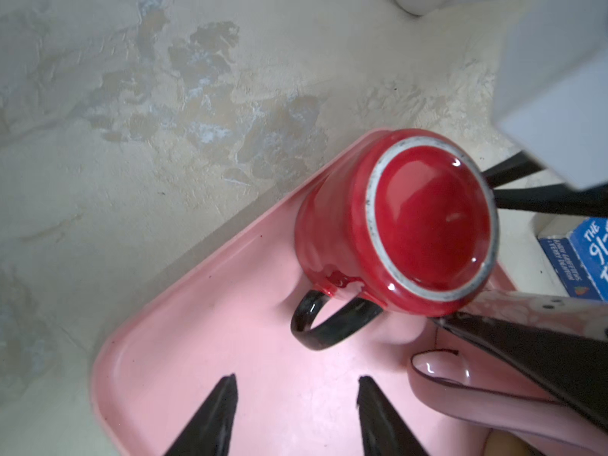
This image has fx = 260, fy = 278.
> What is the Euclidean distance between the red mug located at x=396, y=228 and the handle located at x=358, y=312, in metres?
0.040 m
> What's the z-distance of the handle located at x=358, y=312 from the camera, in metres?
0.117 m
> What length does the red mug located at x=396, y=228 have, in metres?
0.113 m
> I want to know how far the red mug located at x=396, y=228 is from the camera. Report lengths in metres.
0.110 m
